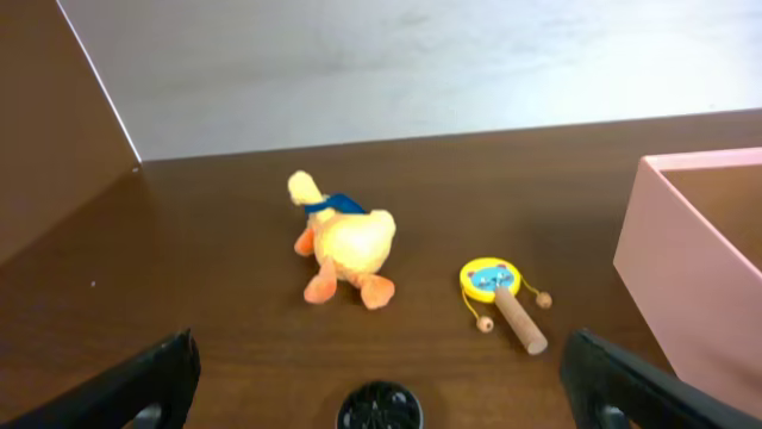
By how much should the gripper move forward to bring its tips level with the black disc, in cm? Just the number. 8.8
Is the yellow plush duck less than 18 cm from the gripper's fingertips? Yes or no? No
In the gripper's frame, what is the left/right and up/down move toward the black disc, in cm? right 0.1, down 13.5
